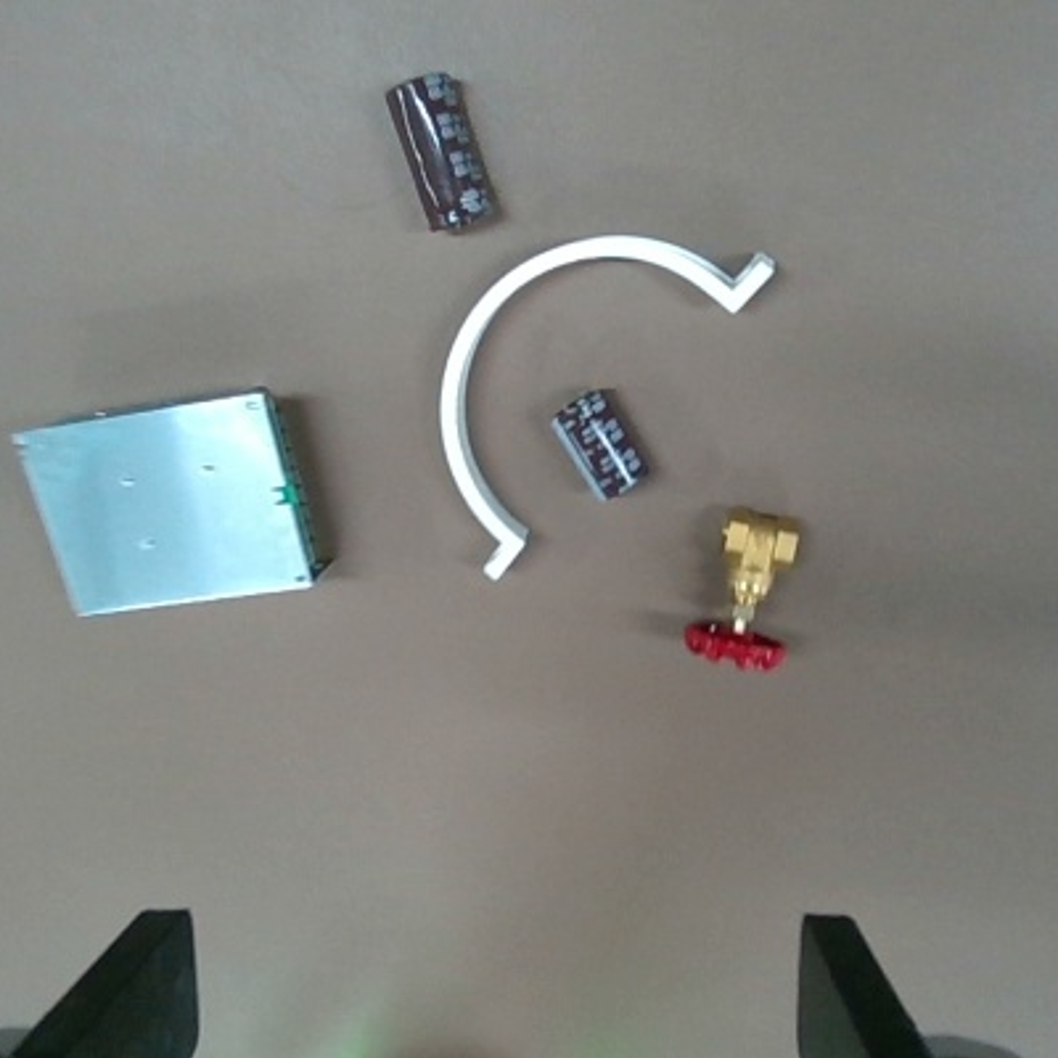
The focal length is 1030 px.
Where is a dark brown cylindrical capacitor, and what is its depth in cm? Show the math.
Position in the image: (427, 107)
Edge pixels: (407, 164), (475, 142)
Apparent size = sqrt((475 - 407)^2 + (164 - 142)^2) = 71 px
Physical size: about 3.1 cm
Distance from the camera = focal length * physical size / apparent size = 1030 * 3.1 / 71 = 45.0 cm
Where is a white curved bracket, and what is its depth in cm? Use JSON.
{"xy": [731, 292], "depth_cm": 45.5}
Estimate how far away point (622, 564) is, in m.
0.531
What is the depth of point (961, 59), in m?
0.435
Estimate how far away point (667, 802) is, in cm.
57.9
